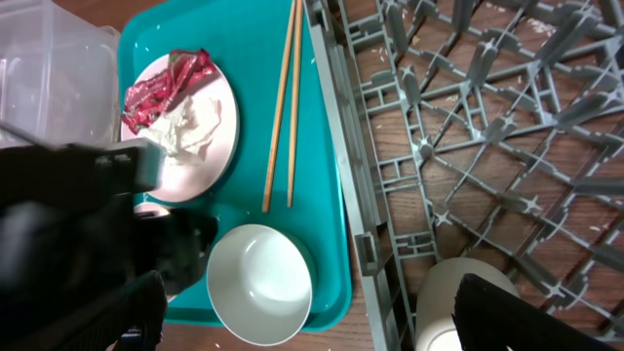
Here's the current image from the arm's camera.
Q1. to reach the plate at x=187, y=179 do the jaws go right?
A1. no

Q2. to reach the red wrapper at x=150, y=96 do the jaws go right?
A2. no

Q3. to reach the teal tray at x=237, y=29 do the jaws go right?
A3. no

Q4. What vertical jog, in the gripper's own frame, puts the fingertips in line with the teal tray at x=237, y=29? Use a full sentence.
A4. In gripper coordinates, the vertical correction needed to align with the teal tray at x=237, y=29 is 7.2 centimetres up.

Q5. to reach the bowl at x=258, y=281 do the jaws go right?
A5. no

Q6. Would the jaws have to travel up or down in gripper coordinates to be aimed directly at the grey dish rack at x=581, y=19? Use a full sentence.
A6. For pointing at the grey dish rack at x=581, y=19, the required vertical shift in the gripper frame is up.

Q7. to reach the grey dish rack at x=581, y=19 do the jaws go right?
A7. yes

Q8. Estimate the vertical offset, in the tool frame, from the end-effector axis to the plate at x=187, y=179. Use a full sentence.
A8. The up/down move of the end effector in its own frame that lines it up with the plate at x=187, y=179 is 10.0 centimetres down.

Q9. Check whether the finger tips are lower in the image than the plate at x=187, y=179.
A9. Yes.

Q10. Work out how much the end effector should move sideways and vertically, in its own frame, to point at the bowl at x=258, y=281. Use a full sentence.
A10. The alignment correction needed for the bowl at x=258, y=281 in the gripper's frame is 5.8 centimetres left and 18.6 centimetres down.

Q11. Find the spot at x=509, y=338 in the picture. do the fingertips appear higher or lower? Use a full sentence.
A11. In the picture, the fingertips appear higher than the spot at x=509, y=338.

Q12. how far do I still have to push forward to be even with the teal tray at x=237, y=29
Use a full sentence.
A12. Projected onto the approach axis, the distance from the fingertips to the teal tray at x=237, y=29 comes to 35.0 centimetres.

